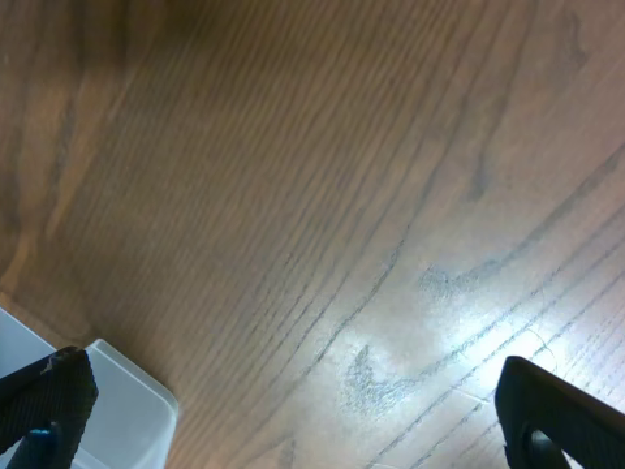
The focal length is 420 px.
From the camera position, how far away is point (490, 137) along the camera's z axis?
0.212 meters

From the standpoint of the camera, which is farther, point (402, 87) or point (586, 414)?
point (402, 87)

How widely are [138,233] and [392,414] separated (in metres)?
0.178

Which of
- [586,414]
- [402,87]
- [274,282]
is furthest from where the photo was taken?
[274,282]

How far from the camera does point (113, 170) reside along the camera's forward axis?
0.708ft

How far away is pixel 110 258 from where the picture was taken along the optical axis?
227mm

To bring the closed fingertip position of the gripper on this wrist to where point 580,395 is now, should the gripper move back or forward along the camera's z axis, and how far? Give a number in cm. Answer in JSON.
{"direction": "back", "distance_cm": 1.9}

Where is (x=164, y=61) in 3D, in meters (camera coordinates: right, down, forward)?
(-0.073, -0.085, 0.203)

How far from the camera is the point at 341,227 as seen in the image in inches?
8.78

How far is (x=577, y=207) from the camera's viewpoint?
0.220 m

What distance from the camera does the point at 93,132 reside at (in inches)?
8.32

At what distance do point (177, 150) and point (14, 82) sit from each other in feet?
0.294

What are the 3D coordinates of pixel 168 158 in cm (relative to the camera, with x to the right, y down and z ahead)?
(-7.4, -3.9, 21.4)

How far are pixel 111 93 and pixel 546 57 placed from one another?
21.2 centimetres

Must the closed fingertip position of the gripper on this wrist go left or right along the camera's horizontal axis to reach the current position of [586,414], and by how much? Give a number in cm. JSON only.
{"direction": "right", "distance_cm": 5.0}

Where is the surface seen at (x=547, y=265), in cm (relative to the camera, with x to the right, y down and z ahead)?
(12.3, 1.6, 22.7)

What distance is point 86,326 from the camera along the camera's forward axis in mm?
237

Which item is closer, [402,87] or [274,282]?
[402,87]

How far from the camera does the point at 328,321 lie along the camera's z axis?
0.236 m

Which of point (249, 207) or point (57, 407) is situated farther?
point (249, 207)

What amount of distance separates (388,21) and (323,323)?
157mm

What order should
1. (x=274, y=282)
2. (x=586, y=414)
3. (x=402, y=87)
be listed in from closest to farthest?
(x=586, y=414), (x=402, y=87), (x=274, y=282)

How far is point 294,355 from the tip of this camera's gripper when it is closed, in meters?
0.150

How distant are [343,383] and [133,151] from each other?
0.172m

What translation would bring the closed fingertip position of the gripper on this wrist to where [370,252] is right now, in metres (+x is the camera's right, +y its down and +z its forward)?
(0.036, -0.025, 0.131)

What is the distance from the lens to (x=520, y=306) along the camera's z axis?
0.765ft

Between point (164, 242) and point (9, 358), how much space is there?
0.121 metres
